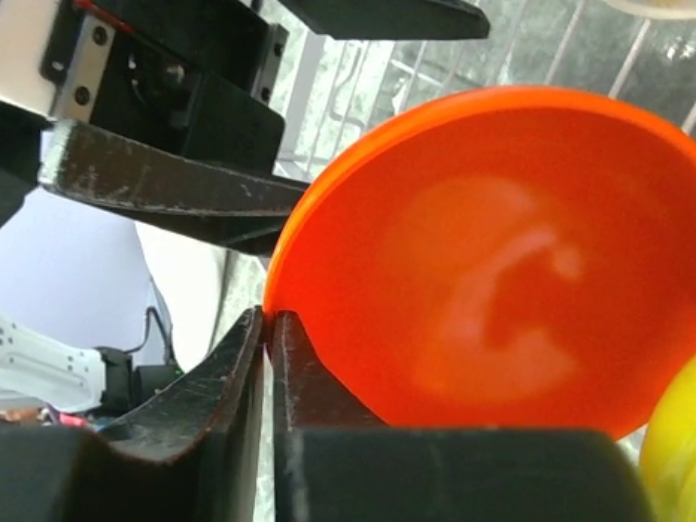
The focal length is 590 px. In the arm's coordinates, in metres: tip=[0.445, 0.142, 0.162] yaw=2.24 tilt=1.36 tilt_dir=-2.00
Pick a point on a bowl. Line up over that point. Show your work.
Bowl: at (516, 258)
Spot straight below the gripper: (396, 325)
Offset right in the picture ≈ 0.023 m
Offset up in the picture ≈ 0.018 m
Picture right, in the arm's axes = (cos(yaw), sin(yaw)) = (cos(2.24), sin(2.24)) = (-0.620, 0.784)
Picture up, in the arm's axes = (-sin(yaw), cos(yaw)) = (-0.784, -0.620)
Move = offset right · picture right + offset up · picture up = 0.023 · (-0.620, 0.784) + 0.018 · (-0.784, -0.620) = (-0.028, 0.007) m
New position = tip + move = (0.445, 0.142) + (-0.028, 0.007) = (0.417, 0.149) m
Distance to move = √((-0.028)² + 0.007²) = 0.029 m
Lined up before the move (within 0.02 m)? 0.029 ≥ 0.02, so no
